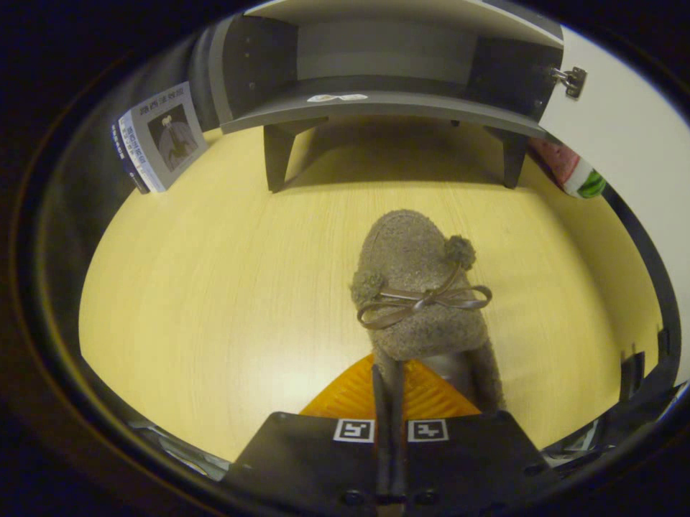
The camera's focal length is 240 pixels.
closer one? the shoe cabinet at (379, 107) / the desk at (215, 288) the shoe cabinet
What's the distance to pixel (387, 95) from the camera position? 0.176 metres
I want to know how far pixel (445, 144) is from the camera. 0.306 metres
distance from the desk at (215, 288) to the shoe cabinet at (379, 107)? 0.247 metres
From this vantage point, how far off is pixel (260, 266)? 0.225 metres
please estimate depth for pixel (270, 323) 0.195 metres
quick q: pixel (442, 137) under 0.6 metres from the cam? yes
